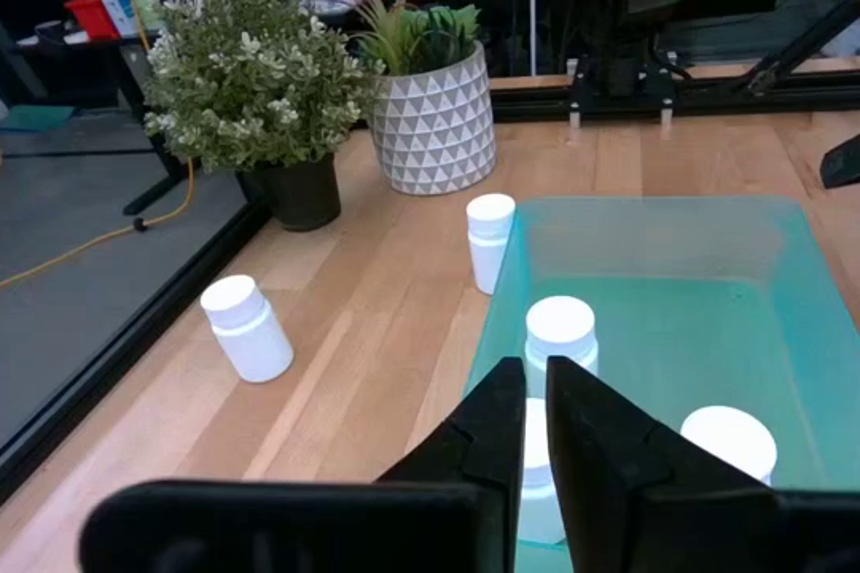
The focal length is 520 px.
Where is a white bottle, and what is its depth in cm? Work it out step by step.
Position in the image: (233, 301)
Edge pixels: (222, 279), (272, 378)
Apparent size = sqrt((272 - 222)^2 + (378 - 279)^2) = 111 px
True size: about 7.8 cm
Distance = focal length * true size / apparent size = 520 * 7.8 / 111 = 36.5 cm
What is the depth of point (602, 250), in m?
0.40
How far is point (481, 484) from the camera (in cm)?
5.7
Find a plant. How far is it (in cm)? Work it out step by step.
Position in the image: (261, 93)
Edge pixels: (147, 85), (373, 85)
Apparent size = 373 - 147 = 226 px
True size: about 18.3 cm
Distance = focal length * true size / apparent size = 520 * 18.3 / 226 = 42.1 cm
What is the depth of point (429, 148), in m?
0.52
